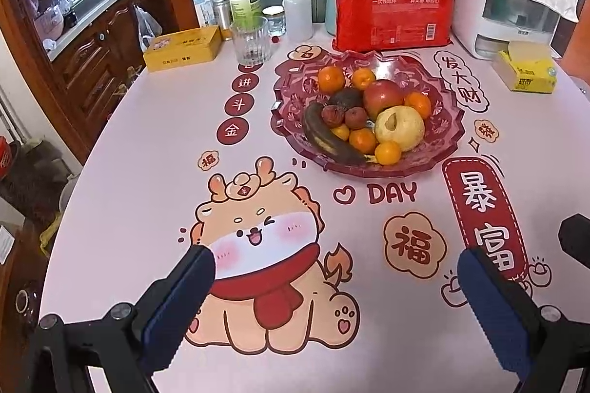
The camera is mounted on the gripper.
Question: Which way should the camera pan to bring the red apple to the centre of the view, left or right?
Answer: right

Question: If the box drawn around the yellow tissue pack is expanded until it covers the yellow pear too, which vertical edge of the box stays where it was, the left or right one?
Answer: right

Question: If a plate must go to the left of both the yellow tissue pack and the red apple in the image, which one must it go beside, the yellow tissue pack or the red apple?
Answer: the red apple

